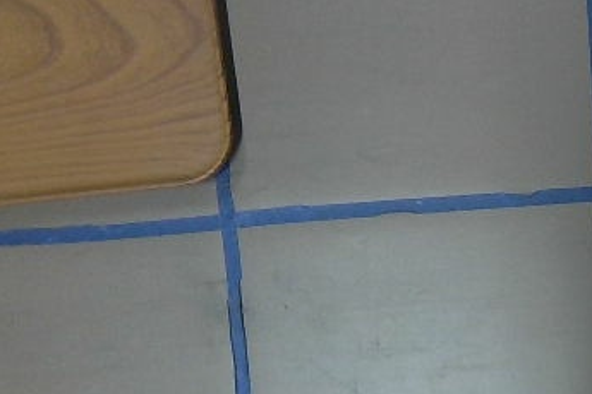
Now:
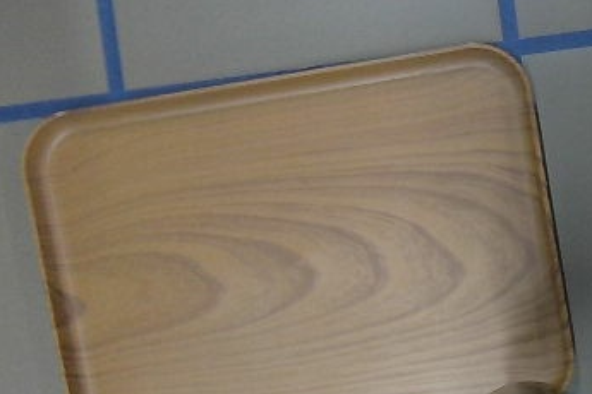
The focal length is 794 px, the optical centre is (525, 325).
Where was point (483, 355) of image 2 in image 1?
[150, 130]
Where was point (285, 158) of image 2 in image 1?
out of view
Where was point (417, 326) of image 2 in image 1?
[89, 98]
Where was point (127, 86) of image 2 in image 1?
out of view
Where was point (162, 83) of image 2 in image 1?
out of view
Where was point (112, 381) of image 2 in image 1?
out of view
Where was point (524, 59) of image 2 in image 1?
out of view
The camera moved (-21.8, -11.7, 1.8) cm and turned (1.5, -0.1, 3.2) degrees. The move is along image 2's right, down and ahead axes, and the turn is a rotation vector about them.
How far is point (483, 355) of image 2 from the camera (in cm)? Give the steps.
Same point in image 1: (150, 130)
Lens distortion: small
Corrected for the turn = (150, 130) rotated by (-1.5, 0.1, -3.2) degrees = (144, 173)
Shift in x = 144 - 483 = -339 px
Pixels from centre = 144 - 525 = -381 px
Depth = (focal length × move right - pixels from centre × move ahead) / shift = (794 × (-21.8) - (-381) × 1.8) / (-339) = (-17309.2 - (-685.8)) / (-339) = -16623.4 / (-339) = 49.0 cm
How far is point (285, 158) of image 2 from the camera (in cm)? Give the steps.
Same point in image 1: out of view, so can't triangulate
Depth by eye ≈ 48.7 cm
